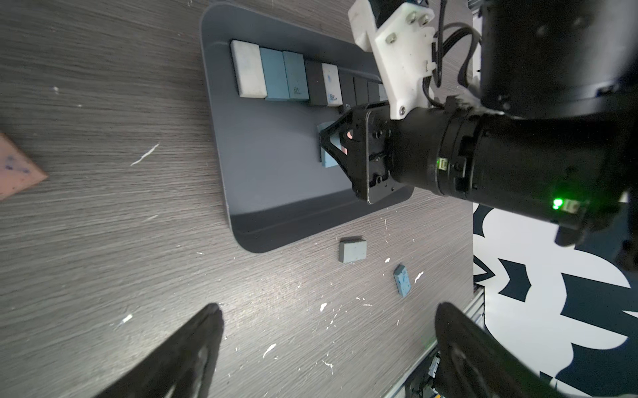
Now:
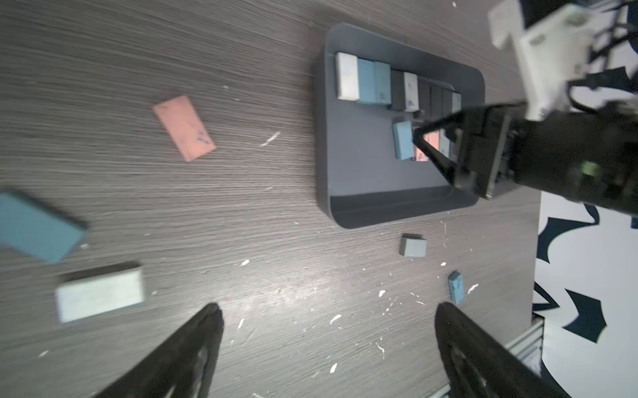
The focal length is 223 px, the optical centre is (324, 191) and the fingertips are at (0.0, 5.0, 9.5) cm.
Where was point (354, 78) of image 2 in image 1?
[257, 72]
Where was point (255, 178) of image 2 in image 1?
[128, 207]
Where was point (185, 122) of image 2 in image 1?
out of view
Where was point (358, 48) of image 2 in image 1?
[257, 35]
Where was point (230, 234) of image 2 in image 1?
[96, 287]
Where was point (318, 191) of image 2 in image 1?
[225, 211]
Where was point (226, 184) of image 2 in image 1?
[78, 222]
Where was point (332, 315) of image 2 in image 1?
[264, 347]
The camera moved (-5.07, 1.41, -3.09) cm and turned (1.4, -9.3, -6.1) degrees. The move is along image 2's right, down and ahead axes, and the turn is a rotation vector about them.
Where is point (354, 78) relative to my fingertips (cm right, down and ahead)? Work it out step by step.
Same point in image 1: (257, 72)
Lens distortion: small
Corrected for the turn = (257, 72) rotated by (-1.4, 9.3, 6.1) degrees = (307, 78)
Disparity in x = 307 - 354 = -47 px
Pixels from centre = 307 - 324 = -17 px
Depth = (focal length * move right - pixels from centre * move ahead) / disparity = (223 * (-5.07) - (-17) * (-3.09)) / (-47) = (-1130.61 - 52.53) / (-47) = -1183.14 / (-47) = 25.2 cm
Right of the camera ~ 3.3 cm
Down from the camera ~ -11.9 cm
Offset = (right, down, depth) - fingertips = (3.3, -11.9, 25.2) - (0.0, 5.0, 9.5) = (3.3, -16.9, 15.7) cm
If I closed now, would that point be between the fingertips? no
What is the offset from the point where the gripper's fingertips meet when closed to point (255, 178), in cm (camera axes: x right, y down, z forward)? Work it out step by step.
Same point in image 1: (128, 207)
Lens distortion: small
Corrected for the turn = (128, 207) rotated by (-1.4, 9.3, 6.1) degrees = (184, 194)
Disparity in x = 184 - 255 = -71 px
Pixels from centre = 184 - 324 = -140 px
Depth = (focal length * move right - pixels from centre * move ahead) / disparity = (223 * (-5.07) - (-140) * (-3.09)) / (-71) = (-1130.61 - 432.6) / (-71) = -1563.21 / (-71) = 22.0 cm
Right of the camera = (x - centre x) * depth / focal length = (255 - 324) * 22.0 / 223 = -6.8 cm
Down from the camera = (y - centre y) * depth / focal length = (178 - 191) * 22.0 / 223 = -1.3 cm
Offset = (right, down, depth) - fingertips = (-6.8, -1.3, 22.0) - (0.0, 5.0, 9.5) = (-6.8, -6.3, 12.5) cm
If I closed now, would that point be between the fingertips? no
